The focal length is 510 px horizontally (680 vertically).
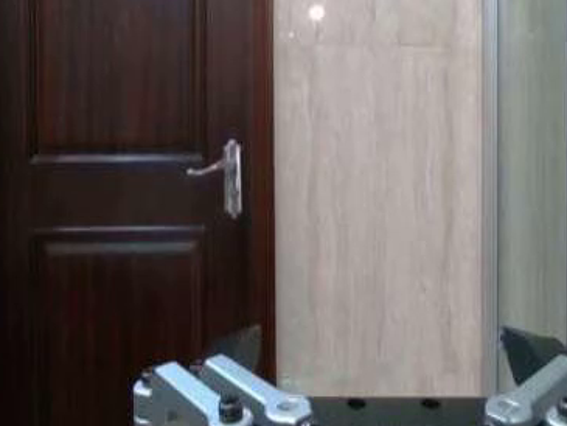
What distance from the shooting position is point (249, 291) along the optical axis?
1.218 metres

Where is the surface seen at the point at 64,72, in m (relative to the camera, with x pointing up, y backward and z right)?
(0.268, -1.345, -0.542)

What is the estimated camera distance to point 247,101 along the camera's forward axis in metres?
1.313

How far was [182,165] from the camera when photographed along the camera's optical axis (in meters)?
1.333

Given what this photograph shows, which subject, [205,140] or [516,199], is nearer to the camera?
[516,199]

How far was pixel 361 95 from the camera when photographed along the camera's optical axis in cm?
119.8

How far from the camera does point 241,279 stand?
1333 mm

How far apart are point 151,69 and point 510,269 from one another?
96.8 centimetres

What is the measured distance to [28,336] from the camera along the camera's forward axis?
4.510 feet

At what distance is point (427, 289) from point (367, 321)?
158mm

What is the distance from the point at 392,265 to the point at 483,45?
46.1 cm

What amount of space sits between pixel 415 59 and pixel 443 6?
12.1cm

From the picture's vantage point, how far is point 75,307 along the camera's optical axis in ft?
4.478

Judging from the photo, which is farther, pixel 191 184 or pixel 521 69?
pixel 191 184

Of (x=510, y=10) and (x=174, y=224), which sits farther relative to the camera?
(x=174, y=224)

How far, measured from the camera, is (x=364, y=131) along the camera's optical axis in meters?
1.201

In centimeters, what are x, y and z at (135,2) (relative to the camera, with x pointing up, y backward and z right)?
(40.4, -132.6, -36.8)

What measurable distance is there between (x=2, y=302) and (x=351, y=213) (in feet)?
2.912

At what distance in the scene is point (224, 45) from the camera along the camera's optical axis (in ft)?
4.304

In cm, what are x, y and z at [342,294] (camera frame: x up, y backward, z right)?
(-14.5, -121.8, 14.7)

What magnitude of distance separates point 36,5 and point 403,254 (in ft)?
3.376
